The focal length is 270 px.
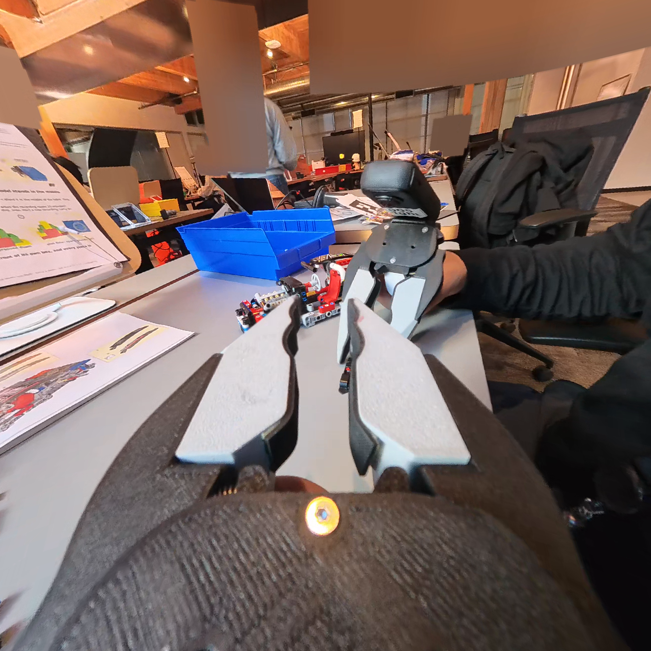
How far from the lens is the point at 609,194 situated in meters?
4.360

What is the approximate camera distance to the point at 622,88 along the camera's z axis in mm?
3908

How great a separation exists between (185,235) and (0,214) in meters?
0.273

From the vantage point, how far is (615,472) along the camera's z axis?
0.628ft

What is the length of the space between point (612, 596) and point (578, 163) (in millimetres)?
1280

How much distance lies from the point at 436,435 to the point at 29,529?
263mm

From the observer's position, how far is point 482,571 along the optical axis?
0.142 ft

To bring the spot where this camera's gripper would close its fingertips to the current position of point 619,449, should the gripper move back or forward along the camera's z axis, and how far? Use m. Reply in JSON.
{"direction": "forward", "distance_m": 0.047}

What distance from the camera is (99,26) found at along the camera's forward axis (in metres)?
3.827

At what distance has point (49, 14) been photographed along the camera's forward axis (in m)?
3.927

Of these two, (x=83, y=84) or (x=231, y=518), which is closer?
(x=231, y=518)

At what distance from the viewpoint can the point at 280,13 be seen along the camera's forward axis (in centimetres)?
345.7

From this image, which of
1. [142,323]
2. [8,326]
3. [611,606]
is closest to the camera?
[611,606]

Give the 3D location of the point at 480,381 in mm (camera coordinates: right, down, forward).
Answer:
(137, 50, 242)

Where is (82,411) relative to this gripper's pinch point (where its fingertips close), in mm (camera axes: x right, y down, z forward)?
(-238, 99, 115)

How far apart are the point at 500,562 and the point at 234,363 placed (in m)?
0.078

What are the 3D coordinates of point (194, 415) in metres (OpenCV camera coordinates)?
(-0.035, 0.024, 0.073)

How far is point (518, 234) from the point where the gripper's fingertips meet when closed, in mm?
1131

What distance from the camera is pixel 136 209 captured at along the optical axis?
6.094ft

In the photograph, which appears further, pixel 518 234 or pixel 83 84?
pixel 83 84

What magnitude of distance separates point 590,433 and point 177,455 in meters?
0.300

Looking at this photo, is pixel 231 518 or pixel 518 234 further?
pixel 518 234

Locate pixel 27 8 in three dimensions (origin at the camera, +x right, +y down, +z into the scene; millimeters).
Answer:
(-4248, -4514, 3896)

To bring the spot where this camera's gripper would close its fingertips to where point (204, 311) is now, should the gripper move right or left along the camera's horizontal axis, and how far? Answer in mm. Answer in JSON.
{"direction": "left", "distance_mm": 197}

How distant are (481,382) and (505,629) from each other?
23.3cm

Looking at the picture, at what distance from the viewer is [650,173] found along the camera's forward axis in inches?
152.15

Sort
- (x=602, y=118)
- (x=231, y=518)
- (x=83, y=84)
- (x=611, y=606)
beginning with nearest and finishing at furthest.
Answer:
(x=231, y=518) → (x=611, y=606) → (x=602, y=118) → (x=83, y=84)
